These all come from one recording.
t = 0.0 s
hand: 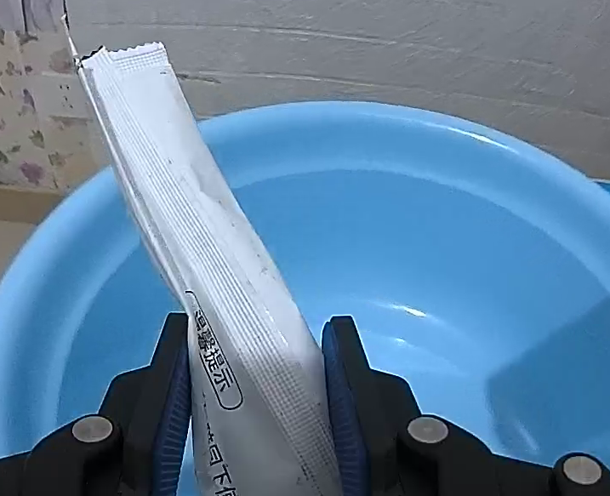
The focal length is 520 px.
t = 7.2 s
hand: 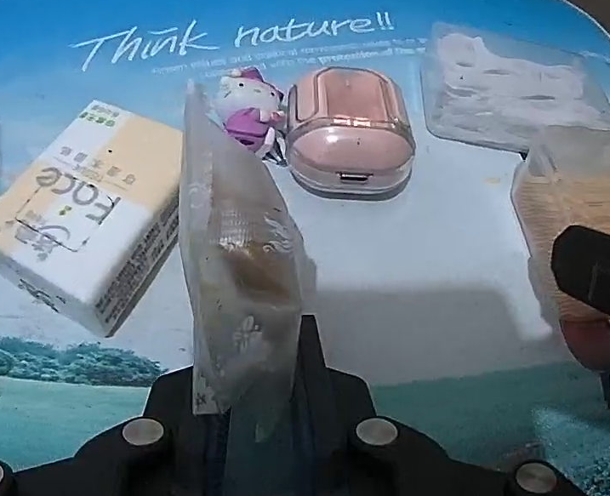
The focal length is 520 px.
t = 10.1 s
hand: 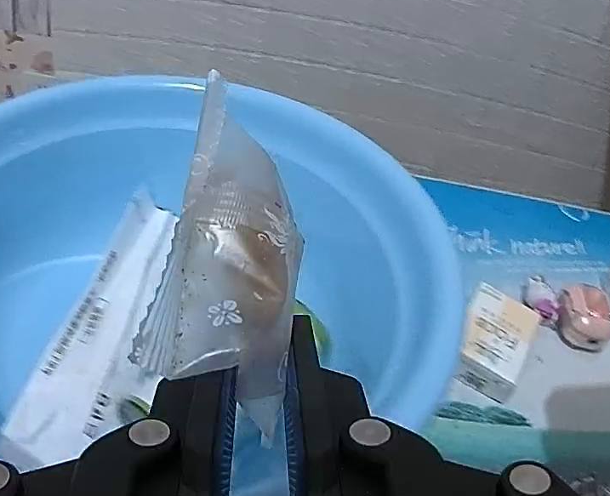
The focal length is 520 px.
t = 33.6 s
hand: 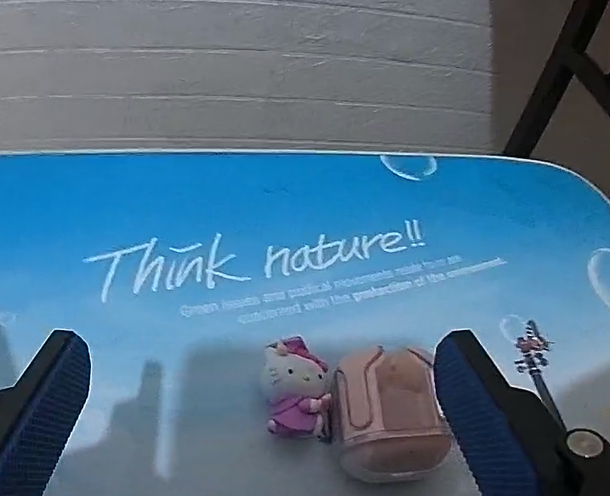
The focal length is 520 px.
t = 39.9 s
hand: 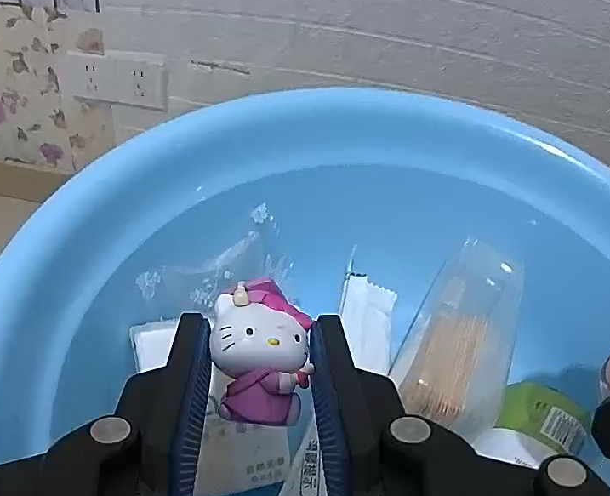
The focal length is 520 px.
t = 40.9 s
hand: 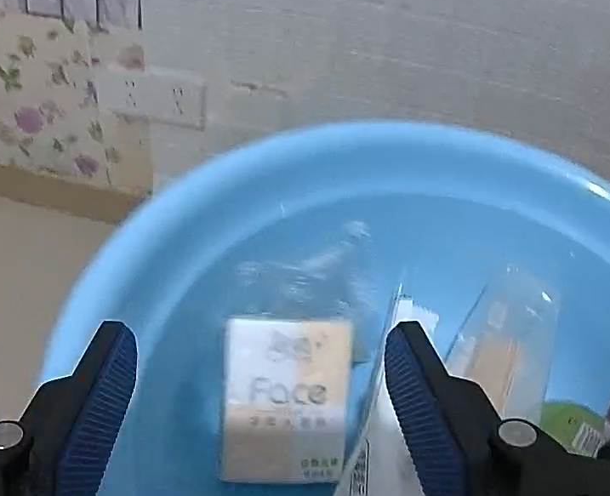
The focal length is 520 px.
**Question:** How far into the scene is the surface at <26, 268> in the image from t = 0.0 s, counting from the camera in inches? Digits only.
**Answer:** 5.9

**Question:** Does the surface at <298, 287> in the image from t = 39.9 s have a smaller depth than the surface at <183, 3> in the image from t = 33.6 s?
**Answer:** yes

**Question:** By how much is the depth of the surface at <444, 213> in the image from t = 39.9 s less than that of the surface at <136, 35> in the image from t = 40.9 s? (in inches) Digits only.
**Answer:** 20.1

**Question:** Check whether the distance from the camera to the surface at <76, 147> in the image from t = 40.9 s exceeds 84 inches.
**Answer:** no

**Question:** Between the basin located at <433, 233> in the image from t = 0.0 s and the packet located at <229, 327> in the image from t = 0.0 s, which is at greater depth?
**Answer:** basin

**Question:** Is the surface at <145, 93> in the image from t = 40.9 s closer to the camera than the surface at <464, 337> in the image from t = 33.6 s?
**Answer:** no

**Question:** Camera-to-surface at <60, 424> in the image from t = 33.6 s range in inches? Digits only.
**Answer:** 3.7

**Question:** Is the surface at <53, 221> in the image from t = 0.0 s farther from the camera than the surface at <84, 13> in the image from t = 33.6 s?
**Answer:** no

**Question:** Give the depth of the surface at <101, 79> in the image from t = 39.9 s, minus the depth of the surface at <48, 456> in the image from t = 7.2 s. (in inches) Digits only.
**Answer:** 26.0

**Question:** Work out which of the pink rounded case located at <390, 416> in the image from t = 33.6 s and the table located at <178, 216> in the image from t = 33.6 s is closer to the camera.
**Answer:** pink rounded case

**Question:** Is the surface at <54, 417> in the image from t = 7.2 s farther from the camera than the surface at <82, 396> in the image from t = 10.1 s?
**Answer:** no

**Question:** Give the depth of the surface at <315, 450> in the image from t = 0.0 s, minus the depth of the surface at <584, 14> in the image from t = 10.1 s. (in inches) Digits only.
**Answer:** -22.1

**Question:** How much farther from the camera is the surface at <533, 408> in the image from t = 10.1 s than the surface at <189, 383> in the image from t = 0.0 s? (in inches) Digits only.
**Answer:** 6.4

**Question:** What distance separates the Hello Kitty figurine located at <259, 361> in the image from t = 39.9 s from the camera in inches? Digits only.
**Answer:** 4.5

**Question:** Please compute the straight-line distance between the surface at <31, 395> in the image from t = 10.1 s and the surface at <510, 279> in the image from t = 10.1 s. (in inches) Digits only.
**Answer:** 12.3

